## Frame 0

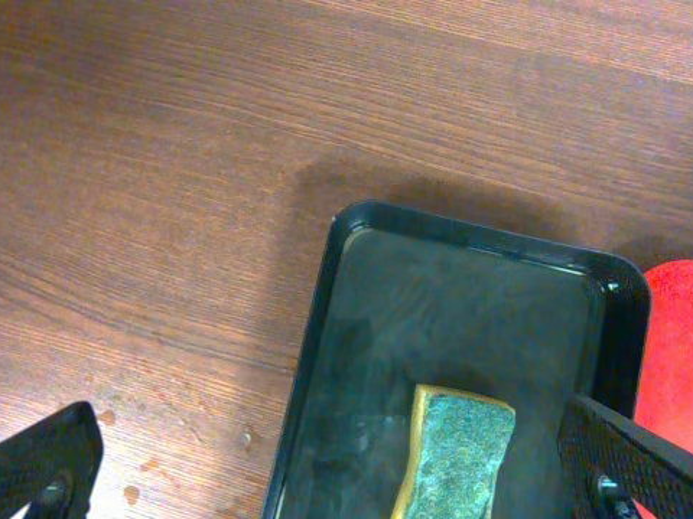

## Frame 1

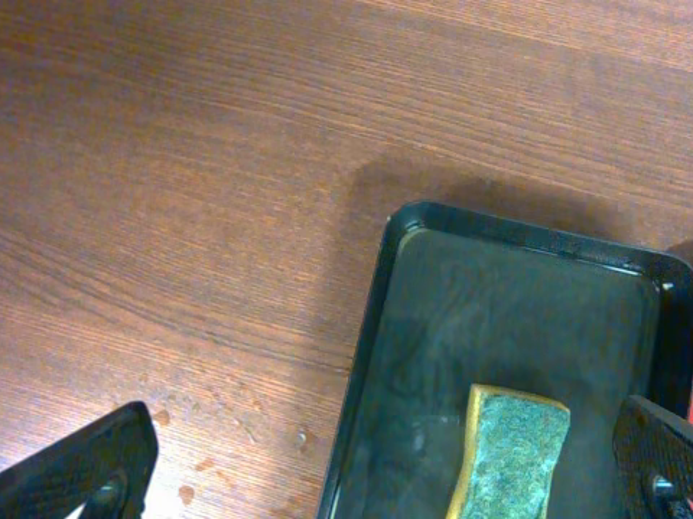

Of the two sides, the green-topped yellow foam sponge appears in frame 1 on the right.
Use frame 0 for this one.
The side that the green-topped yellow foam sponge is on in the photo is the right.
